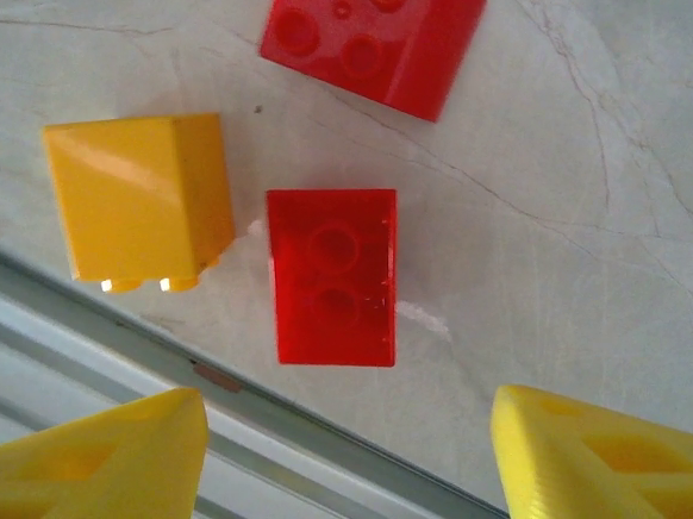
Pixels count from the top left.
left or right: the yellow brick at x=137, y=198 position relative to gripper in the image?
left

Is the red brick at x=331, y=275 farther than 8 cm from the gripper's fingertips by straight-line distance? Reply YES or NO.
NO

